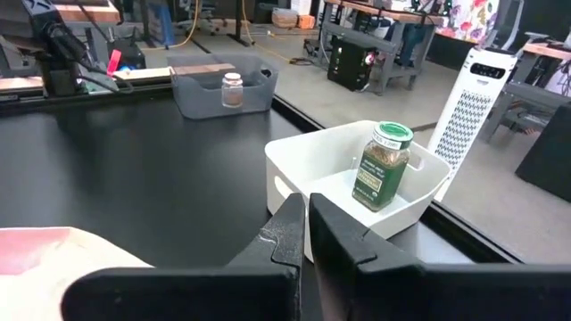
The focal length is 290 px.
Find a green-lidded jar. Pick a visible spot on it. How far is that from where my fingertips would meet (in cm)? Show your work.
Where the fingertips would meet: pixel (312, 206), depth ≈ 10.9 cm
Green-lidded jar: pixel (384, 165), depth ≈ 33.7 cm
Forward = object depth - fingertip depth = 33.7 - 10.9 = 22.8 cm
Right of the fingertips ≈ 10.6 cm
Down from the fingertips ≈ -0.9 cm
Total distance = √(forward² + right² + down²) = √(22.8² + 10.6² + (-0.9)²) = 25.2 cm
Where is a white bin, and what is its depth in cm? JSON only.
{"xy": [308, 160], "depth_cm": 38.7}
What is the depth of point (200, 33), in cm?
449.6
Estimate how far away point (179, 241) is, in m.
0.306
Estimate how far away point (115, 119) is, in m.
0.506
